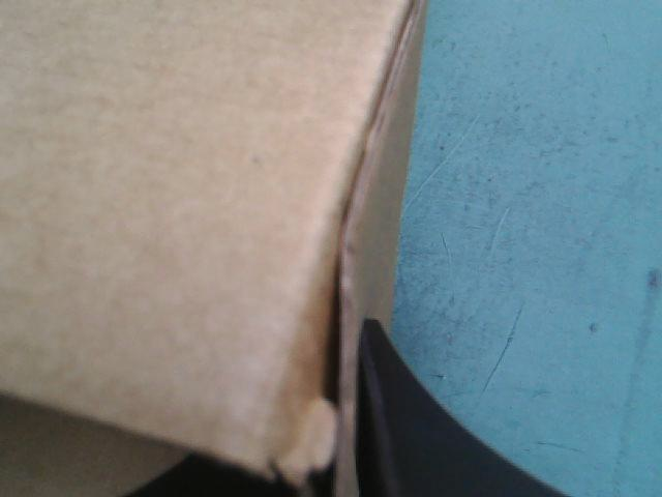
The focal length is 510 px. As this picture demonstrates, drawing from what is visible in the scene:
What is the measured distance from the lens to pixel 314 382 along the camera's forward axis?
9.0 cm

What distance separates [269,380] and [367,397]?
1.7 cm

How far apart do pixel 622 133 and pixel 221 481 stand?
0.28 m

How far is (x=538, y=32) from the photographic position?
303 millimetres

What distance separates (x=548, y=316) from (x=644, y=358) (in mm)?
43

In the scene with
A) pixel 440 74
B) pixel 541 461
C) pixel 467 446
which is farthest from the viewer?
pixel 440 74

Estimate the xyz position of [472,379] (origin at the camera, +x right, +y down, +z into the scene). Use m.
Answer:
(0.065, 0.070, 0.233)

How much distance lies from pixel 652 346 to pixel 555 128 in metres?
0.12

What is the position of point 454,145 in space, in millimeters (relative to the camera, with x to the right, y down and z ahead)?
(68, -43, 281)

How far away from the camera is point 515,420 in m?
0.23

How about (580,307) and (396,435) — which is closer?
(396,435)

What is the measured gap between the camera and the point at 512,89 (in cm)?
29.0

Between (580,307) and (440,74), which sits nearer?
(580,307)

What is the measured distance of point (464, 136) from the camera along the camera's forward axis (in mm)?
282

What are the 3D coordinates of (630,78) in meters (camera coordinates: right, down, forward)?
(0.165, -0.080, 0.284)

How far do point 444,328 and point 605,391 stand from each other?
0.237 feet

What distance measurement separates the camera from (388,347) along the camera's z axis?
4.09 inches

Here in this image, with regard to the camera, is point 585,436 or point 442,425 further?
point 585,436

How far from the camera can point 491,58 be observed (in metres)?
0.30

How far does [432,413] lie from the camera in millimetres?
81

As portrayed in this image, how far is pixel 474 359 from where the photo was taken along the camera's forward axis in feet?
0.78

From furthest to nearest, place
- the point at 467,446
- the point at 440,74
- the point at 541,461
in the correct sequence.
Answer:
the point at 440,74 > the point at 541,461 > the point at 467,446
